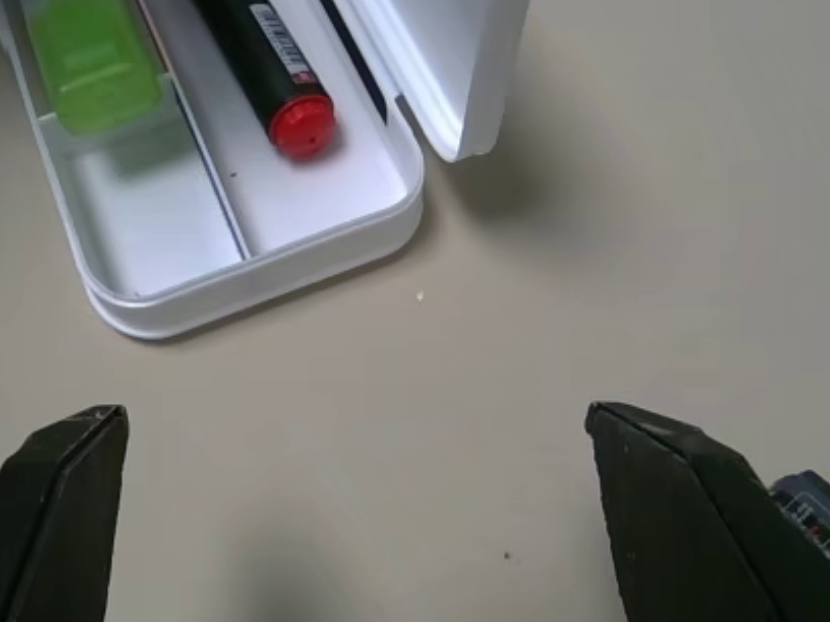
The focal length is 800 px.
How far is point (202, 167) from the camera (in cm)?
20.9
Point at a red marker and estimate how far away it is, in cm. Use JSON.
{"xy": [236, 21], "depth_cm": 20.9}
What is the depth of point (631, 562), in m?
0.106
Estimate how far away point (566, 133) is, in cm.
21.1
